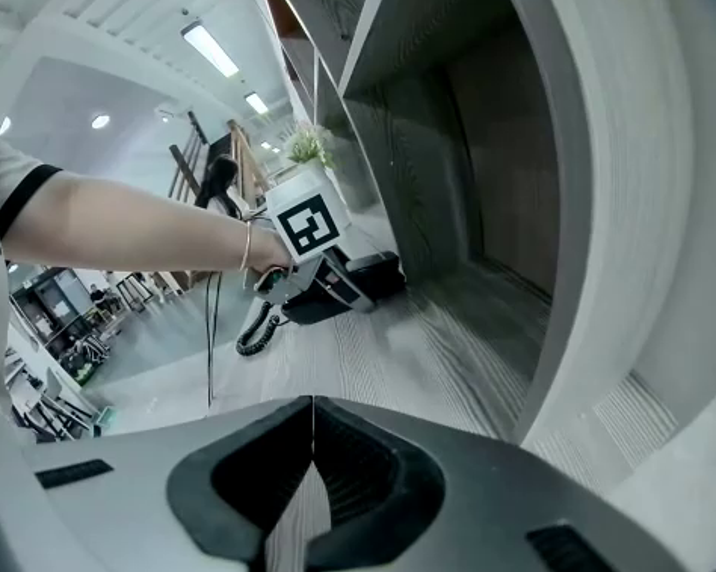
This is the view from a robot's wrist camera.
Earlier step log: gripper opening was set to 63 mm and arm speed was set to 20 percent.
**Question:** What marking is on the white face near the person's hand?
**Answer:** It has a black and white square marker pattern, like a fiducial tag.

**Question:** closer to camera: the spot at [159, 414] or the telephone at [360, 281]? Return JSON.
**Answer:** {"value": "telephone at [360, 281]"}

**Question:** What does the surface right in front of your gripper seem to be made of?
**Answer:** It seems to be made of wood or a wood-look laminate.

**Question:** What's the depth to the spot at [145, 412], in mm? No need to be exact. Return JSON.
**Answer:** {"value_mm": 1262}

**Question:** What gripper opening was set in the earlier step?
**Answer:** The gripper opening was set to 63 mm.

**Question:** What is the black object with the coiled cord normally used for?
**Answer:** It is normally used for making and receiving phone calls.

